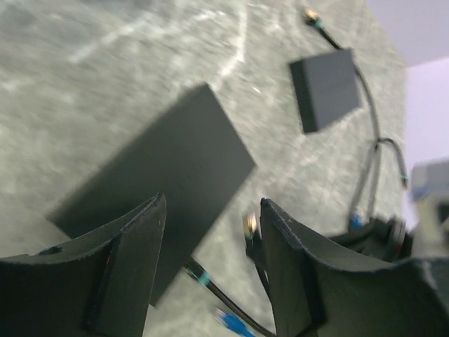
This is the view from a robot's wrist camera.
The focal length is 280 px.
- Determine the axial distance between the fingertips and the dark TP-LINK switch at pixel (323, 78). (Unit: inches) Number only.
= 10.2
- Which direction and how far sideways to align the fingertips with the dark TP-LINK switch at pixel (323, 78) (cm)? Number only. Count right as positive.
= 14.1
